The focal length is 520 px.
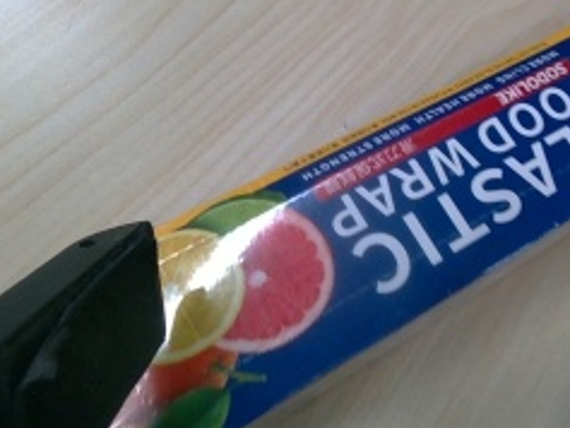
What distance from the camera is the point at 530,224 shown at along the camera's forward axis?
5.11 inches

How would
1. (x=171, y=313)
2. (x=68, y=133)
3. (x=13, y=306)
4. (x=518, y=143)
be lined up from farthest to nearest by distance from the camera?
1. (x=68, y=133)
2. (x=518, y=143)
3. (x=171, y=313)
4. (x=13, y=306)

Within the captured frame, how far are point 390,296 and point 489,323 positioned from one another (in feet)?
0.186

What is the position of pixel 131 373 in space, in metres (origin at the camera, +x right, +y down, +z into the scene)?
(-0.023, 0.025, 0.085)

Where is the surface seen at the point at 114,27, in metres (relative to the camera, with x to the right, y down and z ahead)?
(-0.067, -0.074, 0.219)

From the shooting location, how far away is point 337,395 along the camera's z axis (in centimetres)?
15.9

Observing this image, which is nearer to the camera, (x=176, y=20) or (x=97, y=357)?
(x=97, y=357)

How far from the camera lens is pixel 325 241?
131 mm

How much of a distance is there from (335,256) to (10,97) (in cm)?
14.6

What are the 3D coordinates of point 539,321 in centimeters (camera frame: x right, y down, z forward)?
(8.4, 3.6, 16.3)

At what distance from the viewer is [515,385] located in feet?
0.510

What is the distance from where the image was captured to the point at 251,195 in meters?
0.136

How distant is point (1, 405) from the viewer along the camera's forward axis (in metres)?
0.060

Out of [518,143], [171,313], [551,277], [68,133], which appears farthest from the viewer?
[68,133]

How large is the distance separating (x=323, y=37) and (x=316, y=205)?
107mm

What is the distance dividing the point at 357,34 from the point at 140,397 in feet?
0.540

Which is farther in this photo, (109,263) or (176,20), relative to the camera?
(176,20)

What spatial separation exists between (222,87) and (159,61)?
27 millimetres

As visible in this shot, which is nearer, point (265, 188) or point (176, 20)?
point (265, 188)

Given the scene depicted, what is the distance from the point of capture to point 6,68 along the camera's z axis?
0.695 feet

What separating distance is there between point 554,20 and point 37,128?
21.3cm

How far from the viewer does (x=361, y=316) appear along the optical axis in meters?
0.126

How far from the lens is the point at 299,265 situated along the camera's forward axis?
0.129 m
